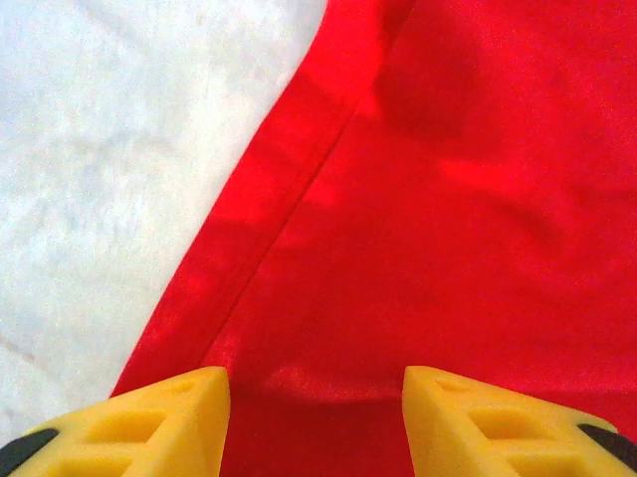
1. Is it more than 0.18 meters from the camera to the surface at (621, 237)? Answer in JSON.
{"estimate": false}
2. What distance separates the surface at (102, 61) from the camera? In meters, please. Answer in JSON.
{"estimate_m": 0.10}
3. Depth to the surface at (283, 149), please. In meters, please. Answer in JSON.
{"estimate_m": 0.11}
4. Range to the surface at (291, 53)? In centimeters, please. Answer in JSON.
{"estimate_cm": 10}
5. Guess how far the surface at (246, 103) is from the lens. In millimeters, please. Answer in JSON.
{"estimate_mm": 101}
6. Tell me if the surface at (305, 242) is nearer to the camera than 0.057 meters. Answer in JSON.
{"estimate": false}
